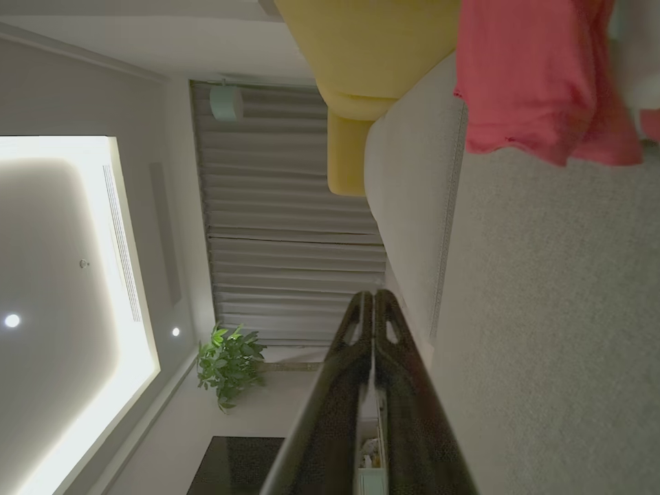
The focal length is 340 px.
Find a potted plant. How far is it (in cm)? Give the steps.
Pixel: (229, 355)
Opposite edges: (228, 408), (232, 332)
Apparent span = √((232 − 228)² + (408 − 332)²) = 76 px
Physical span ≈ 75.7 cm
Distance from the camera = focal length × physical span ÷ apparent span = 340 × 75.7 ÷ 76 = 338.7 cm
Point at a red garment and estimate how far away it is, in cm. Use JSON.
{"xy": [535, 90], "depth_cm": 13.1}
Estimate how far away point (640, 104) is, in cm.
11.2
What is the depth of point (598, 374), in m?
0.155
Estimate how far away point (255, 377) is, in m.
3.511
